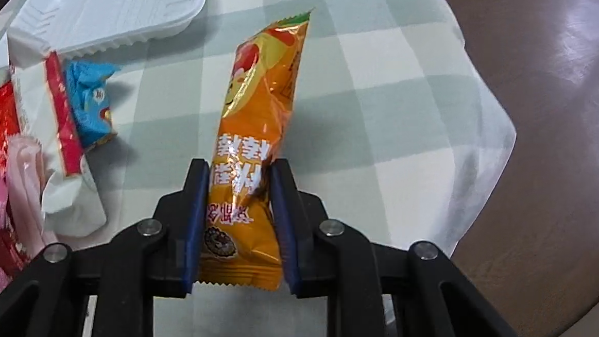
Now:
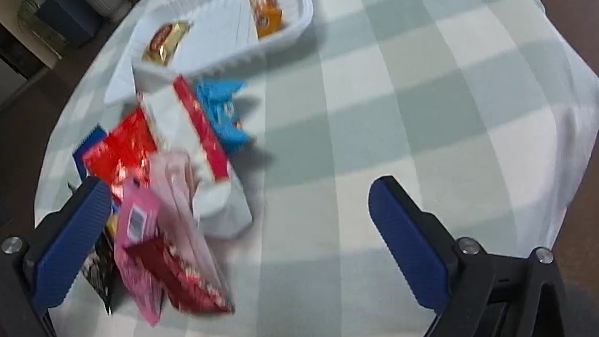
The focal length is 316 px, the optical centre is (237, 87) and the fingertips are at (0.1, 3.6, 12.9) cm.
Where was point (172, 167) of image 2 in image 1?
[24, 154]
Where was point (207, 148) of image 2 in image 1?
[63, 138]
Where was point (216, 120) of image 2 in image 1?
[81, 106]
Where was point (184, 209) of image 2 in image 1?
[34, 202]
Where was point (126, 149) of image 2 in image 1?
out of view
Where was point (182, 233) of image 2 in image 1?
[33, 227]
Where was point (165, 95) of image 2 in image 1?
[34, 72]
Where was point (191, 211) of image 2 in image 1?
[40, 205]
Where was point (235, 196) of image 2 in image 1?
[86, 195]
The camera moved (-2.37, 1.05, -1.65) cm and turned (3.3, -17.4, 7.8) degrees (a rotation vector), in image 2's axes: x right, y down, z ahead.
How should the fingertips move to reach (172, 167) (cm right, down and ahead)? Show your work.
In image 1: (24, 154)
Lens distortion: too large to triangulate
Estimated depth ≈ 18.4 cm
Right of the camera ≈ -3.9 cm
Down from the camera ≈ 4.8 cm
From the fingertips = (right, down, depth) - fingertips = (-3.9, 4.8, 18.4) - (0.1, 3.6, 12.9) = (-4.0, 1.2, 5.5) cm
Would closing now pinch that exact spot? no
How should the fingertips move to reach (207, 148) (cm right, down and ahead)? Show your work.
In image 1: (63, 138)
Lens distortion: too large to triangulate
Estimated depth ≈ 20.0 cm
Right of the camera = (x - centre x) × depth / focal length = (207 - 237) × 20.0 / 316 = -1.9 cm
Down from the camera = (y - centre y) × depth / focal length = (148 - 87) × 20.0 / 316 = 3.9 cm
From the fingertips = (right, down, depth) - fingertips = (-1.9, 3.9, 20.0) - (0.1, 3.6, 12.9) = (-2.0, 0.3, 7.1) cm
Would closing now pinch that exact spot? no
